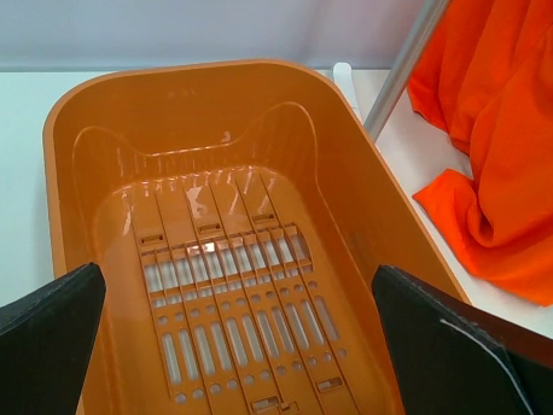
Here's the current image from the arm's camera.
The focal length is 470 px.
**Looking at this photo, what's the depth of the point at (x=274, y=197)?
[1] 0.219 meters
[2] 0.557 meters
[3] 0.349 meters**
[2]

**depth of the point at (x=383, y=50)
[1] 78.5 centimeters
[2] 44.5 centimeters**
[1]

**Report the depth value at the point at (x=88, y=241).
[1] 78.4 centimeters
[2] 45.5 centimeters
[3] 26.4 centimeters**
[2]

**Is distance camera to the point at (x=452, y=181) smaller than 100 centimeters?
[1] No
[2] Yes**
[2]

